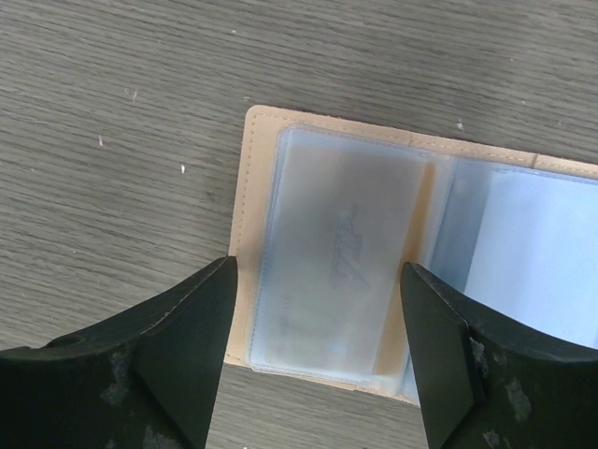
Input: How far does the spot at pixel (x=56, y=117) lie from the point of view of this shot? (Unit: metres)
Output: 0.163 m.
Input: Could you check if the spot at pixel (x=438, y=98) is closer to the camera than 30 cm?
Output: Yes.
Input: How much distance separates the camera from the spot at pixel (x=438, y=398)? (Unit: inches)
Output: 3.9 in.
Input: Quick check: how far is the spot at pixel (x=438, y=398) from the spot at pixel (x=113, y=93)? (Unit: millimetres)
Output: 152 mm.
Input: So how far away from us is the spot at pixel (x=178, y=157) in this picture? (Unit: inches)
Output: 6.2 in.
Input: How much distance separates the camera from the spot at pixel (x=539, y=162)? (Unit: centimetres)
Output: 13.7 cm.
